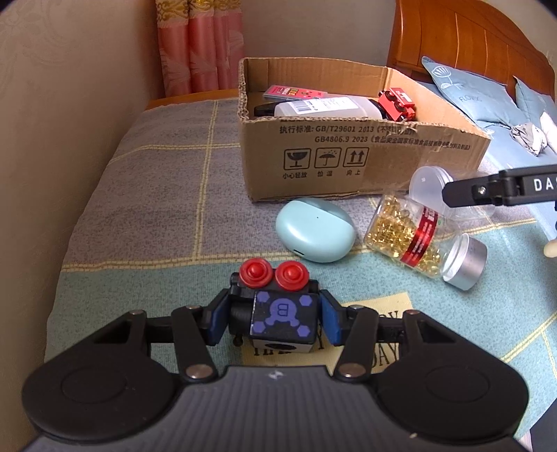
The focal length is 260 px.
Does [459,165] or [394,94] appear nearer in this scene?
[459,165]

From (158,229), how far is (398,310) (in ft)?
0.636

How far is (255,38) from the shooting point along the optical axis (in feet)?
3.024

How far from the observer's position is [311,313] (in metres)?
0.126

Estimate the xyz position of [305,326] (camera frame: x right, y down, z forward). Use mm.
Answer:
(15, 46, 122)

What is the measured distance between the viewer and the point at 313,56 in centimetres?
101.8

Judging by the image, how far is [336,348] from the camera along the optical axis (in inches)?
5.64

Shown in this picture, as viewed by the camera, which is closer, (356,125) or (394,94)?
(356,125)

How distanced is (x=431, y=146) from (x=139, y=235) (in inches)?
10.25

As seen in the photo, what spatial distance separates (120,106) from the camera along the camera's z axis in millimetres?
332

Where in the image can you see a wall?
[52, 139]

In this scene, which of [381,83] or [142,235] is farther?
[381,83]

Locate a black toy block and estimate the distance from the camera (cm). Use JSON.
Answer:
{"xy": [284, 316], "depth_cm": 12.5}

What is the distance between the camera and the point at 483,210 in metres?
0.227

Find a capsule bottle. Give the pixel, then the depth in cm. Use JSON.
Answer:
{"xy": [425, 240], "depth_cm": 15.0}

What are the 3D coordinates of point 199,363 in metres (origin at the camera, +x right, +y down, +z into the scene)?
(-0.021, 0.036, 0.064)

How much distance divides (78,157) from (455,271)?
38.2 cm

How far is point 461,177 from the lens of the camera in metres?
0.220

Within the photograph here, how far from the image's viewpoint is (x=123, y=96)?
33.5cm

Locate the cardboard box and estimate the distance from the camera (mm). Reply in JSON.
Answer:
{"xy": [348, 153], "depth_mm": 188}

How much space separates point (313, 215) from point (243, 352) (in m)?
0.104

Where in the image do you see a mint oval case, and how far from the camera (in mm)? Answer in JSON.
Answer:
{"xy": [315, 235], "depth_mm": 174}
